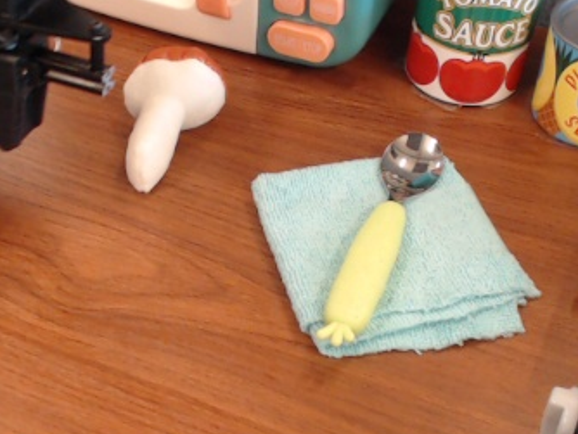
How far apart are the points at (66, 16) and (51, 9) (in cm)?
0.9
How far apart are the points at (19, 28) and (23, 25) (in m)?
0.002
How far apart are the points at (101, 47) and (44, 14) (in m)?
0.029
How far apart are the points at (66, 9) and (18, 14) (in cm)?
2.3
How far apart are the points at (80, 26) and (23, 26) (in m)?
0.023
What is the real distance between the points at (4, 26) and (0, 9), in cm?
0.8
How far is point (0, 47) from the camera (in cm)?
45.7
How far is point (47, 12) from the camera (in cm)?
44.6
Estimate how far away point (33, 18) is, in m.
0.442
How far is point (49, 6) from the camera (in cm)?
45.0
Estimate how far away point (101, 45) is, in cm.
44.1
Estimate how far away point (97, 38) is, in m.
0.434
